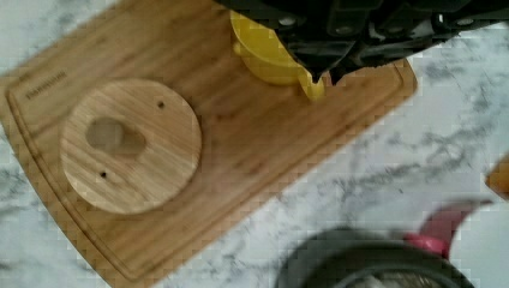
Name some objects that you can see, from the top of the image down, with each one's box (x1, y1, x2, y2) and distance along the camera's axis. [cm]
- wooden cutting board: [0, 0, 417, 287], 41.1 cm
- yellow cup: [230, 11, 325, 101], 41.9 cm
- round wooden lid: [60, 79, 202, 214], 34.5 cm
- white plate: [450, 203, 509, 288], 33.2 cm

